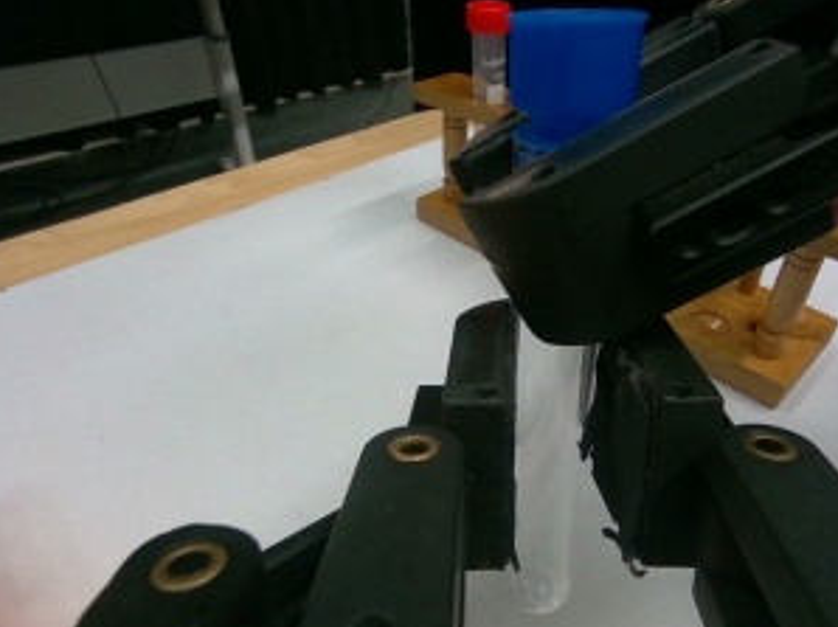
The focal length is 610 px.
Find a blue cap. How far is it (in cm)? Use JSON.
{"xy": [575, 43], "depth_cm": 6.3}
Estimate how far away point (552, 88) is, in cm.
6.6
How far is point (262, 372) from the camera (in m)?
0.279
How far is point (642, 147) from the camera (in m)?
0.068
